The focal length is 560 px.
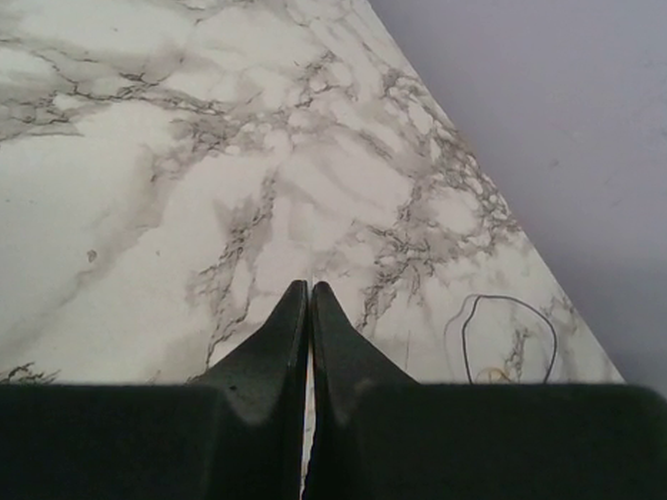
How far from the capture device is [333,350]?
0.097m

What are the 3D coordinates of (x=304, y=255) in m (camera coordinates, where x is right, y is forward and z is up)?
(-0.018, 0.346, -0.003)

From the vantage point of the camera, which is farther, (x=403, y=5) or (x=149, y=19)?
(x=403, y=5)

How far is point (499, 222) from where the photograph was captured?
61.8 centimetres

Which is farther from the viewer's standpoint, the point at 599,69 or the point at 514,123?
the point at 514,123

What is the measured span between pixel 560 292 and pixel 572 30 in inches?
12.03

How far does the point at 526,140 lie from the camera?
70.6 cm

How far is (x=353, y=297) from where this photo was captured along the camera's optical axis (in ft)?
1.188

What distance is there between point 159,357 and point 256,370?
0.551 ft

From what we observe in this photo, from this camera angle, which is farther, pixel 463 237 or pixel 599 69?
pixel 599 69

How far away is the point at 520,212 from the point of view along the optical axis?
0.734 metres

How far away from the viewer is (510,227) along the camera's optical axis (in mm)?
637

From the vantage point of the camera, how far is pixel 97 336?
0.225 m

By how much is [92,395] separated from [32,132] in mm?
253

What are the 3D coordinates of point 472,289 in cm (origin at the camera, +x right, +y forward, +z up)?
(12.0, 49.2, -3.4)

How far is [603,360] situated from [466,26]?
1.422 ft

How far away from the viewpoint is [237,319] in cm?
28.4

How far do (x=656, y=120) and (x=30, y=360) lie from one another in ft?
2.207

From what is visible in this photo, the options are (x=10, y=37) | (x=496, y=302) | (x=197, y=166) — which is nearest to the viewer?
(x=10, y=37)

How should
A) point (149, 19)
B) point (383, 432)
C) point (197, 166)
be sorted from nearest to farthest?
point (383, 432) < point (197, 166) < point (149, 19)

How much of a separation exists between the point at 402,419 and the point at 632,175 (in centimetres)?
72.7

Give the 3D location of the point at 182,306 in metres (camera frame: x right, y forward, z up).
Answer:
(-0.071, 0.262, -0.026)

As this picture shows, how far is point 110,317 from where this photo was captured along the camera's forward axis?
0.233m
